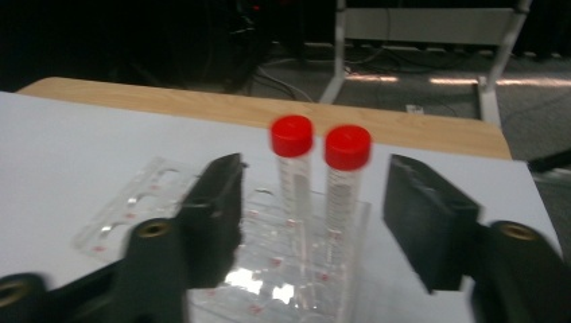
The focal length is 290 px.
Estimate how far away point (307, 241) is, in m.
0.148
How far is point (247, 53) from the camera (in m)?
1.825
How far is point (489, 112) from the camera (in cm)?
130.2
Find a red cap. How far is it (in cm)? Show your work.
Location: (348, 139)
Endpoints: (348, 125), (348, 170)
Span in the image = 170 − 125 = 45 px
Physical span ≈ 2.0 cm
Depth = focal length × physical span / span in the image = 290 × 2.0 / 45 = 12.9 cm
